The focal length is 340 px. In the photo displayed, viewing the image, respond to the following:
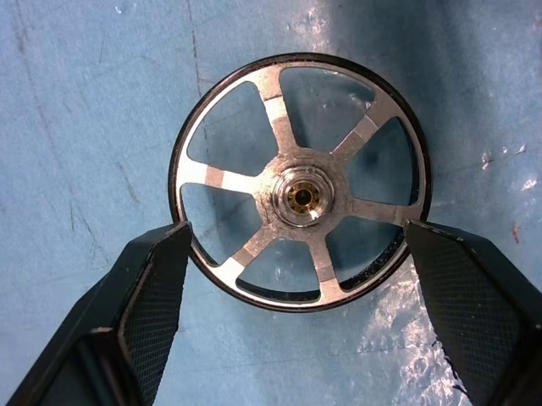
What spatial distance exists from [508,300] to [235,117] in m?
0.11

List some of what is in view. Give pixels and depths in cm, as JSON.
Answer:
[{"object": "spoked rotor", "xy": [301, 181], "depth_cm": 10.4}]

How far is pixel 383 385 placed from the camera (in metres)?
0.14

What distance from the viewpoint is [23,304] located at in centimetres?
19.6

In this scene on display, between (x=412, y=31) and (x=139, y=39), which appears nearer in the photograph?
(x=412, y=31)

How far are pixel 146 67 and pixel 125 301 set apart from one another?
11.3 cm

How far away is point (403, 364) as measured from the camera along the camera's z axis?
0.13 meters

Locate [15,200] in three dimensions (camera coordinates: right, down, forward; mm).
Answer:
(-141, -4, 180)

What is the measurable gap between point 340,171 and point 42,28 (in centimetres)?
15.4

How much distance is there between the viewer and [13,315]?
0.659 ft

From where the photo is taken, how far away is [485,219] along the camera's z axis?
11.5 cm

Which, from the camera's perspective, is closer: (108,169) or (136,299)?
(136,299)

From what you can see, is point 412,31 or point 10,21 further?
point 10,21

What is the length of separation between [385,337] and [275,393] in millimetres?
61

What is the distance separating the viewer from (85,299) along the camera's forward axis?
6.5 centimetres

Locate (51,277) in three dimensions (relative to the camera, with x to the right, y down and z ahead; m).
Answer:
(-0.124, 0.040, 0.184)

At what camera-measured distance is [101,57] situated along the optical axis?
0.477 feet

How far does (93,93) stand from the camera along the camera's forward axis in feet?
0.49
